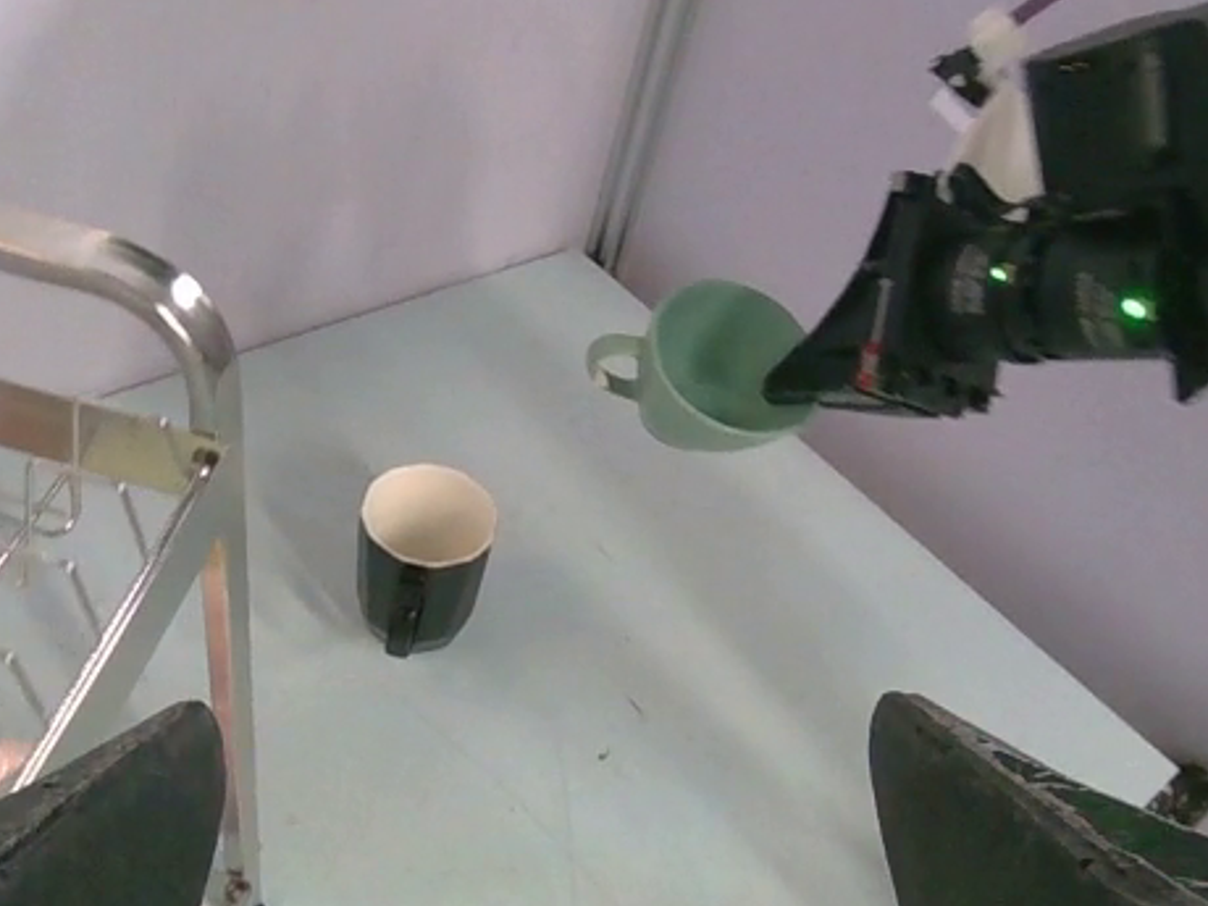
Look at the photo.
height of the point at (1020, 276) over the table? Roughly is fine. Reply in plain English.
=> It's 16 inches up.
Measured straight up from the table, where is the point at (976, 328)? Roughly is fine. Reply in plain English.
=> It's 15 inches up.
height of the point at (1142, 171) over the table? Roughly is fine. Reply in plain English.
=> Its height is 18 inches.
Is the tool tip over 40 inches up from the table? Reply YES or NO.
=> NO
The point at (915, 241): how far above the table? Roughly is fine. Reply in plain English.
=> It's 15 inches up.
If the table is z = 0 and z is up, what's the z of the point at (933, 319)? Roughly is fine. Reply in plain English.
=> Its height is 14 inches.
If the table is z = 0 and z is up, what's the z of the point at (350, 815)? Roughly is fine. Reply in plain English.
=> It's 0 inches up.
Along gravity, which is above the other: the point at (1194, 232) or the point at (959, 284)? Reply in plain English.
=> It's the point at (1194, 232).
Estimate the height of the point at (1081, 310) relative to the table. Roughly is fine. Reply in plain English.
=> Its height is 16 inches.
